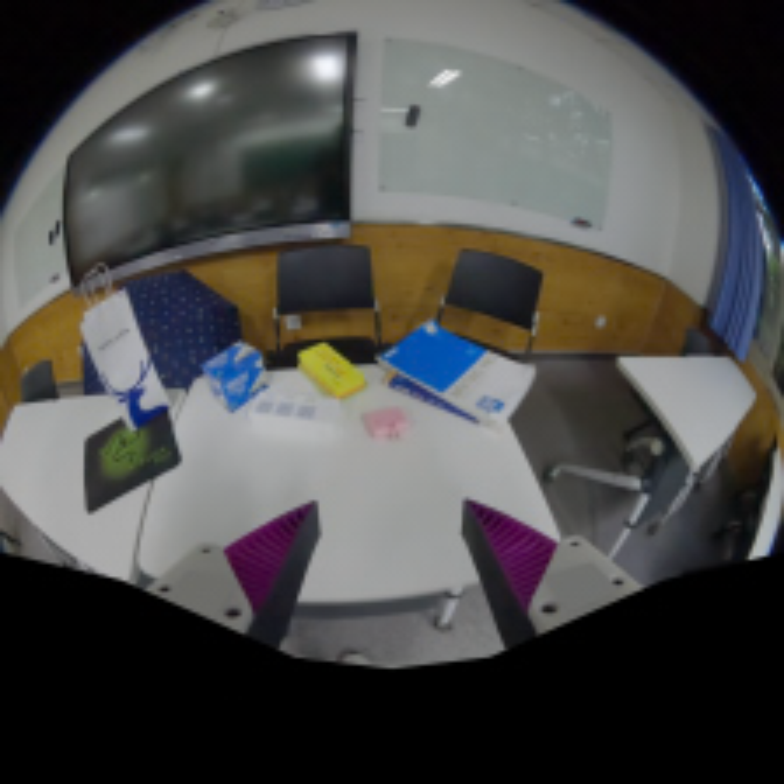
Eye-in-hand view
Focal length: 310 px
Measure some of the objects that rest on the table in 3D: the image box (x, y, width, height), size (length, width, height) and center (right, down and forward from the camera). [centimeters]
1. pink sticky note pad: [364, 406, 46, 32]; [7.6, 4.8, 2.2]; [-0.9, 6.0, 56.5] cm

